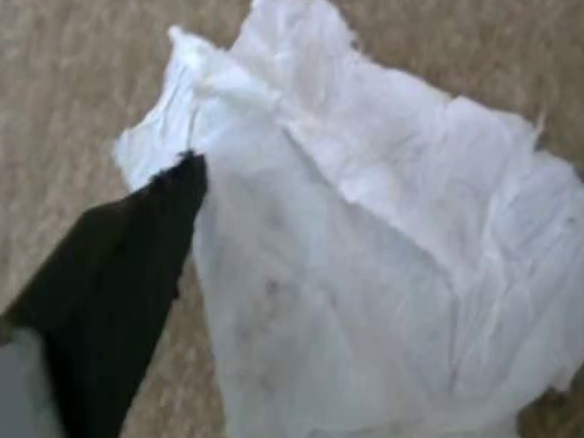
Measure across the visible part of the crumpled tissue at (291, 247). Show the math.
Actual span: about 12.9 cm
Endpoints: (115, 147), (544, 391)
Apparent span = sqrt((544 - 115)^2 + (391 - 147)^2) = 494 px
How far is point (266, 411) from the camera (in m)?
0.12
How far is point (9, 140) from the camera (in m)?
0.16
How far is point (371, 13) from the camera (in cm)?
14.3
